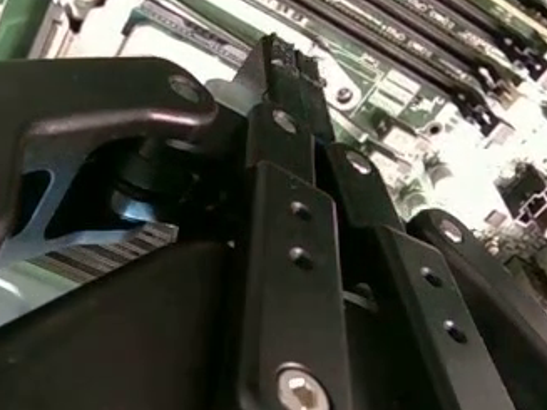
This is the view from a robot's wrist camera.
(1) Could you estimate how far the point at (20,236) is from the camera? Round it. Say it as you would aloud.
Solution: ten centimetres
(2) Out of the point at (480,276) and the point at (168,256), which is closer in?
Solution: the point at (168,256)
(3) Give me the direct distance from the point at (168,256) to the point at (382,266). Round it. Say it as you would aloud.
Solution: three centimetres
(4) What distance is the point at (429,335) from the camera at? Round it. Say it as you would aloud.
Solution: nine centimetres
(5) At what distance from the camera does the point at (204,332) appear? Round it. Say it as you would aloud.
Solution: eight centimetres
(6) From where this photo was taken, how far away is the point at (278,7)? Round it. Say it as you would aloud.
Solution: nineteen centimetres
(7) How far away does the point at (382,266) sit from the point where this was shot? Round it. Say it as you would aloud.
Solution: ten centimetres
